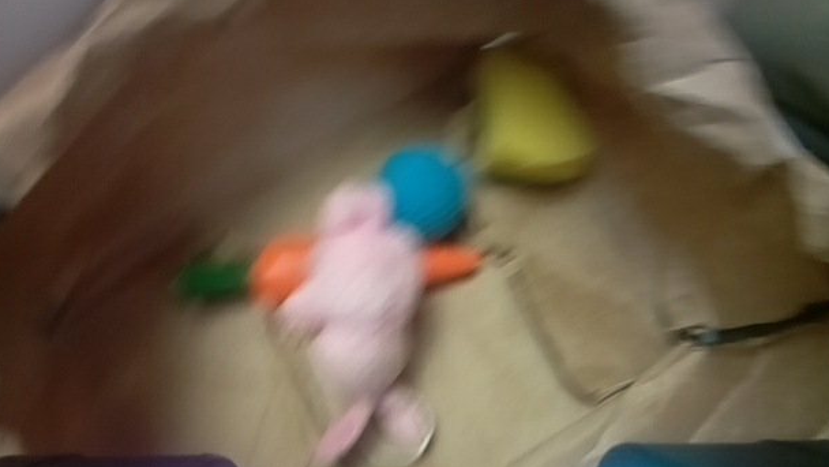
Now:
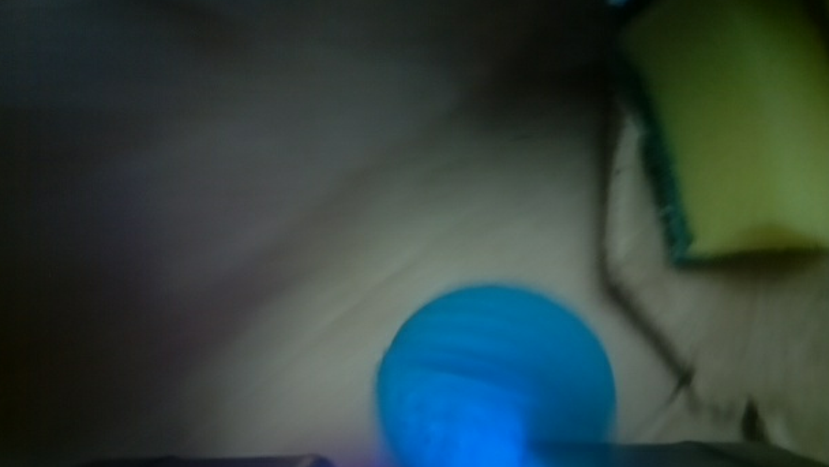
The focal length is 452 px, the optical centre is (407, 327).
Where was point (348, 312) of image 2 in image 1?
[330, 185]
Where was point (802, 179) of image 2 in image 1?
[513, 135]
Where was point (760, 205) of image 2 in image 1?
[494, 145]
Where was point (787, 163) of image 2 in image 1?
[505, 127]
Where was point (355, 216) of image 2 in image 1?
[340, 143]
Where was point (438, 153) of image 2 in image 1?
[383, 120]
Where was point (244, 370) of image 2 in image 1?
[279, 202]
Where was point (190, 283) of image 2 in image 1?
[264, 157]
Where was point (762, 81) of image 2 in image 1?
[499, 93]
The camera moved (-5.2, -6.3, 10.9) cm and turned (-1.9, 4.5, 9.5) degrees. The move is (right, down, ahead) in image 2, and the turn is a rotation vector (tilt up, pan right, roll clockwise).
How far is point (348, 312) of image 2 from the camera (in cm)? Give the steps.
Match in image 1: (330, 185)
Lens distortion: small
With the camera's turn undone = (330, 185) rotated by (1.9, -4.5, -9.5) degrees = (268, 184)
Shift in y = 184 - 312 = -128 px
Pixels from centre = 184 - 327 = -143 px
Depth = (focal length × move down - pixels from centre × move ahead) / shift = (452 × (-6.3) - (-143) × 10.9) / (-128) = (-2847.6 - (-1558.7)) / (-128) = -1288.9 / (-128) = 10.1 cm
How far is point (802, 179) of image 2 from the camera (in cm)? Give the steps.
Match in image 1: (513, 135)
Lens distortion: too large to triangulate
Depth ≈ 7.0 cm
